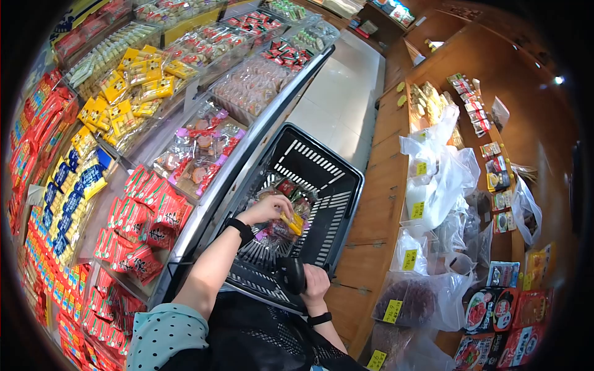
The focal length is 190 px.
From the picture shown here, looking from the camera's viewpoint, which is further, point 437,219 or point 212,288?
point 437,219

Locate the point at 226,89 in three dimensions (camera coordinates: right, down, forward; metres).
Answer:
(-0.221, -0.326, 0.524)

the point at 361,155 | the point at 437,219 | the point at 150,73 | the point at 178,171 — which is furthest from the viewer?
the point at 361,155

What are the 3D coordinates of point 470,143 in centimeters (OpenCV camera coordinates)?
(183.5, -48.5, 130.0)

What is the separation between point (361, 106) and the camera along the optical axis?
2344 mm

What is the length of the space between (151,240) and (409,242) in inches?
41.89

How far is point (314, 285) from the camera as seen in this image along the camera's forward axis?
14.85 inches

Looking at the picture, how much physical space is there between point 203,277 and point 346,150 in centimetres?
188.3

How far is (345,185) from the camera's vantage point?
655 millimetres

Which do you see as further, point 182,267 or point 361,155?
point 361,155

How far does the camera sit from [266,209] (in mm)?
439

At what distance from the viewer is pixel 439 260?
2.756 ft

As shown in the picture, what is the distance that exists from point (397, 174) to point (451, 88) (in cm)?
178.8

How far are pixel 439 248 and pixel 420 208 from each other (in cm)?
31.6

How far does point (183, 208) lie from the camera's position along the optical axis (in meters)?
0.405

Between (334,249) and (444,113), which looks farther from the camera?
(444,113)

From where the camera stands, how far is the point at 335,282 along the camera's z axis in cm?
127.8

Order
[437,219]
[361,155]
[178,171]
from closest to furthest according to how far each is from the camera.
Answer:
[178,171] < [437,219] < [361,155]

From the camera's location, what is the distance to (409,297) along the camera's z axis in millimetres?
592

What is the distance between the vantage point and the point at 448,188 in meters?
0.826

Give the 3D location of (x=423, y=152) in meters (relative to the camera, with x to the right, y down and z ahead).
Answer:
(0.789, -0.233, 0.957)

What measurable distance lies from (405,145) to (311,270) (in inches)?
40.72

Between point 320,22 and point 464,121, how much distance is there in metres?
1.820
